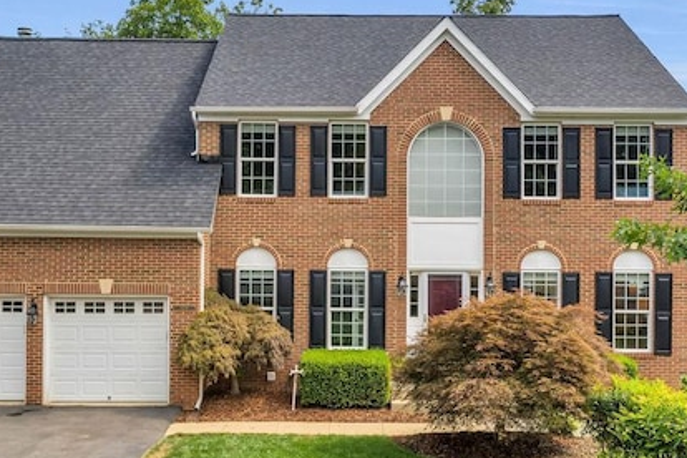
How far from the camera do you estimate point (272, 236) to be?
16660 millimetres

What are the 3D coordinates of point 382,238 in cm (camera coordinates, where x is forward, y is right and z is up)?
(1679, 93, -21)

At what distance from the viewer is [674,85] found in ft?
57.2

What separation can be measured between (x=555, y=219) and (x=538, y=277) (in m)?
1.45

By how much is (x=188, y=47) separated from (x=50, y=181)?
20.1 feet

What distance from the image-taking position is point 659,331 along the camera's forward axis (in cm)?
1693

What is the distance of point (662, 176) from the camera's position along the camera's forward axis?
621 centimetres

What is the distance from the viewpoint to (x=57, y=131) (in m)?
17.2

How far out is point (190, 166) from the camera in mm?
16529

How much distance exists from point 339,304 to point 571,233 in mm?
5830

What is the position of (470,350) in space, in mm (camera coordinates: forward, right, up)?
(11546, 2065, -1984)

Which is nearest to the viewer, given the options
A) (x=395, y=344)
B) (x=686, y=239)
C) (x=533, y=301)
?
(x=686, y=239)

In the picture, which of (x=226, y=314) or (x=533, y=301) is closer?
(x=533, y=301)

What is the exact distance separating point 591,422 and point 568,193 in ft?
23.8

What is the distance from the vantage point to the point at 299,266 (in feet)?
54.6

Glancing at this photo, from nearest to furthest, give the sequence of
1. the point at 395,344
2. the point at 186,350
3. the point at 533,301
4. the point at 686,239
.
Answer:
the point at 686,239 < the point at 533,301 < the point at 186,350 < the point at 395,344

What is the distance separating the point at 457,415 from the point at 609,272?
25.0 ft

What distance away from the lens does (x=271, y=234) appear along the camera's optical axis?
16.7 meters

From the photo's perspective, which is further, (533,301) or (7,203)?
(7,203)

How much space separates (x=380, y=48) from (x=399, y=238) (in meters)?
5.61

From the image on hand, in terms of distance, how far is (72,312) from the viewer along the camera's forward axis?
49.3 feet

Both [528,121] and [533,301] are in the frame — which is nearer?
[533,301]

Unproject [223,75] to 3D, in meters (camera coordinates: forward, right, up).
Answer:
(17.66, -3.06, 3.90)
